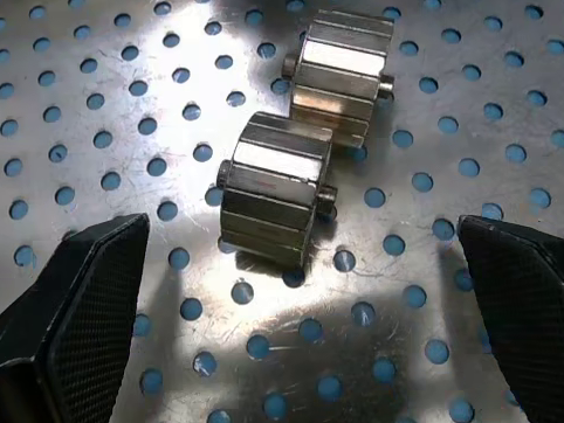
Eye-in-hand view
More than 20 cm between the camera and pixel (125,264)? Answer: No.
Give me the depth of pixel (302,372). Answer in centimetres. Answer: 11.6 cm.
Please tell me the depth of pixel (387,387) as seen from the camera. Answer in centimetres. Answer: 11.5 cm.
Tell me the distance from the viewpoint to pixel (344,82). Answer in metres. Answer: 0.110 m.
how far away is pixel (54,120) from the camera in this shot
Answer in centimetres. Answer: 13.9 cm.
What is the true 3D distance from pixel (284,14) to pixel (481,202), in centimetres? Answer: 8.5 cm.
